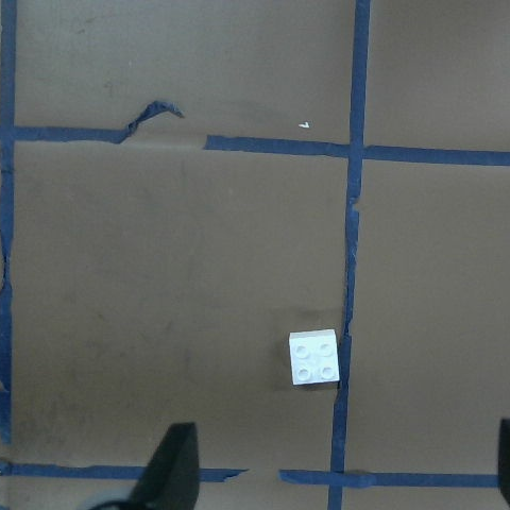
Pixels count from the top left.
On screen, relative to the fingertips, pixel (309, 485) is lower.
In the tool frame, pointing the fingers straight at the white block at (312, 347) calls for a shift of 0.010m to the left and 0.025m down.
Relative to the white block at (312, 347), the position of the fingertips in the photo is lower.
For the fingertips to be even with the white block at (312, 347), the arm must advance 0.176m.
